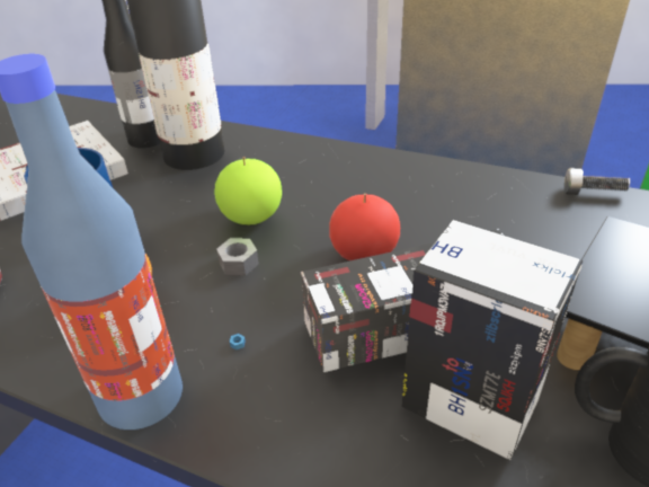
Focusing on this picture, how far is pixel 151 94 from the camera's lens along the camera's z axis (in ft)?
2.497

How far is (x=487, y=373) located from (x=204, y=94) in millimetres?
519

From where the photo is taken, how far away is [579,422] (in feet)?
1.603

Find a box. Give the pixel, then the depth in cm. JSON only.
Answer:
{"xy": [483, 333], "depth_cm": 40.4}

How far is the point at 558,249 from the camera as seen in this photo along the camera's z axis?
25.92 inches

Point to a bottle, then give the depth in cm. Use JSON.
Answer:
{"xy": [89, 258], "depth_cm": 37.9}

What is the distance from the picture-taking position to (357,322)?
506mm

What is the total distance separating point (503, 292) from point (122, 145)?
0.666 m

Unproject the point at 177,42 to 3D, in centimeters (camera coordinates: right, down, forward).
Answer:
(-17.6, -24.0, 71.0)

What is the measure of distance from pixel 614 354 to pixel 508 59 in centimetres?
163.0

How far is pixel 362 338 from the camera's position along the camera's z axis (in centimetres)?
52.0

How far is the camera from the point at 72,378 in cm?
53.5

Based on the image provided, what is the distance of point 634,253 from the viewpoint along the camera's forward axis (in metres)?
0.554

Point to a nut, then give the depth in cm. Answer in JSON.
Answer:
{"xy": [236, 251], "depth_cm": 66.0}

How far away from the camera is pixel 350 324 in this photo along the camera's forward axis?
50.5 centimetres

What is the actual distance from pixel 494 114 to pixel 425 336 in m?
1.702

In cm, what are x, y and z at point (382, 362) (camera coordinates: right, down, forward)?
(5.2, 10.8, 54.1)

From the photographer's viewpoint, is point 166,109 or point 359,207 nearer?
point 359,207
